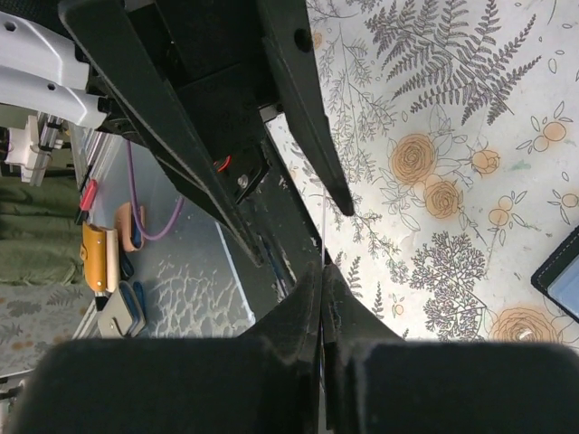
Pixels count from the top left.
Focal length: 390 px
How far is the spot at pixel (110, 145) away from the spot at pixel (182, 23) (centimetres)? 72.6
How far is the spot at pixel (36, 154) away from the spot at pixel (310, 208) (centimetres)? 119.4
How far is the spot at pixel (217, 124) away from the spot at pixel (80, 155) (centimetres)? 92.4
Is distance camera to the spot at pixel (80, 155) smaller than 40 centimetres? no
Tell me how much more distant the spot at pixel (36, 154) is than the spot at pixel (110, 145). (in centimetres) 43.2
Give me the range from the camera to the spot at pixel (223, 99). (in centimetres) 20.3
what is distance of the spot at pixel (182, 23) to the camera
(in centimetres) 17.3
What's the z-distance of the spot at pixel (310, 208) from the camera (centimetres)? 37.7
